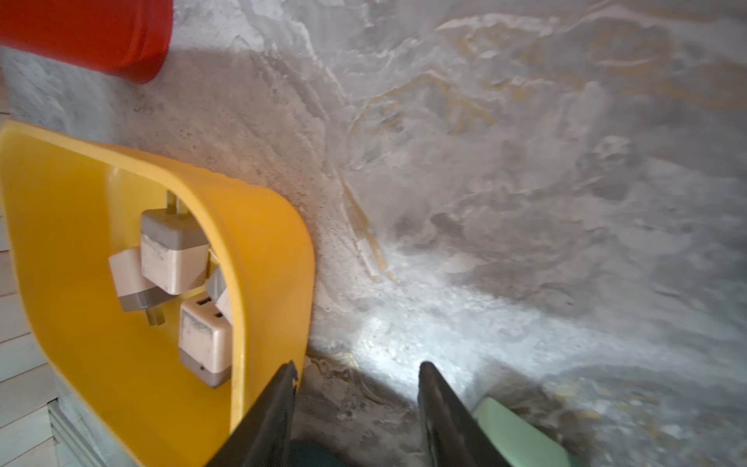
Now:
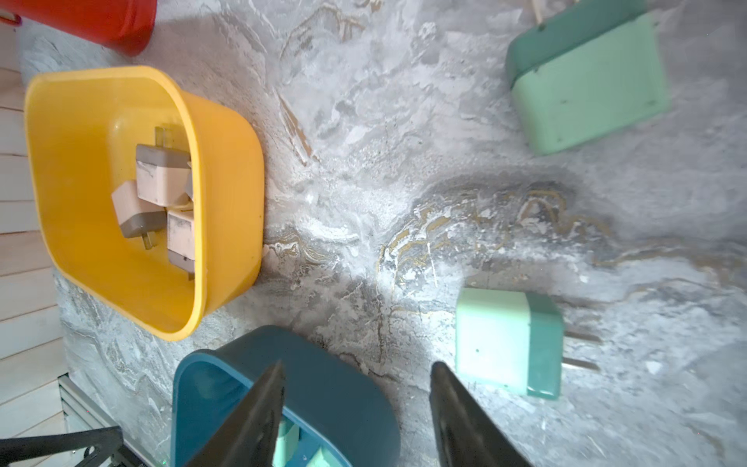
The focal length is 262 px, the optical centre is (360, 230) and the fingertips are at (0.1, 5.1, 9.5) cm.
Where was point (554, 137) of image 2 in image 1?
out of view
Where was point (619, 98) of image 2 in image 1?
out of view
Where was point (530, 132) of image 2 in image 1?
out of view
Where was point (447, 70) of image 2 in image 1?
[639, 215]
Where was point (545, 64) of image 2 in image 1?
out of view
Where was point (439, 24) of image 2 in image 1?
[638, 143]
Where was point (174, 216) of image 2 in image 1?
[190, 314]
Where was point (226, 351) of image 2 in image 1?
out of view
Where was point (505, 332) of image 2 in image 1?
out of view
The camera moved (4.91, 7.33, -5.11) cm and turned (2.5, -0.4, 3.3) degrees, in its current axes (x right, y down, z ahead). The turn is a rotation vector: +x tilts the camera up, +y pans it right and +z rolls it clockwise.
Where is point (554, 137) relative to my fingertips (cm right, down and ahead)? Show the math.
Same point in image 1: out of view, so can't triangulate
Depth by eye ≈ 10.5 cm
Right of the camera ≈ 7.8 cm
Down from the camera ≈ -3.5 cm
From the fingertips = (right, down, depth) - fingertips = (7.8, -3.5, 10.5) - (0.1, 5.1, 9.5) = (7.7, -8.6, 1.0) cm
Between the fingers? no
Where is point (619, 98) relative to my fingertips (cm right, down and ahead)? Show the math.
Same point in image 1: out of view, so can't triangulate
Depth by eye ≈ 9.5 cm
Right of the camera ≈ 9.4 cm
Down from the camera ≈ -4.5 cm
From the fingertips = (right, down, depth) - fingertips = (9.4, -4.5, 9.5) - (0.1, 5.1, 9.5) = (9.3, -9.6, 0.0) cm
Between the fingers? no
